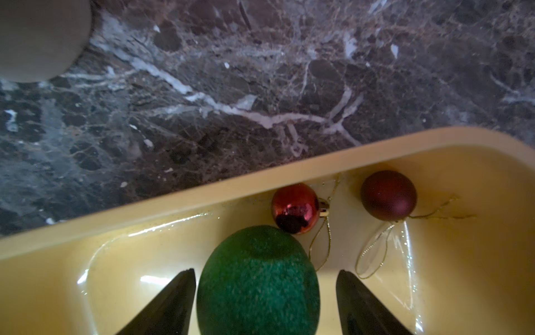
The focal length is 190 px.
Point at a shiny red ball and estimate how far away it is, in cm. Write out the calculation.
Pixel: (295, 207)
Endpoints: (272, 212), (319, 206)
Apparent span = sqrt((319 - 272)^2 + (212 - 206)^2) = 47 px
Real span: about 2.6 cm
Depth = focal length * real span / apparent span = 190 * 2.6 / 47 = 10.5 cm
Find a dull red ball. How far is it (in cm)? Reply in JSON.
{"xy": [388, 194], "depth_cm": 10.2}
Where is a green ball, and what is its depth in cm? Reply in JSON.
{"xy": [257, 284], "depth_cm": 7.2}
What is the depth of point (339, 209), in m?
0.120
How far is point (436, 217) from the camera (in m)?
0.111
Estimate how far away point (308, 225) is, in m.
0.102
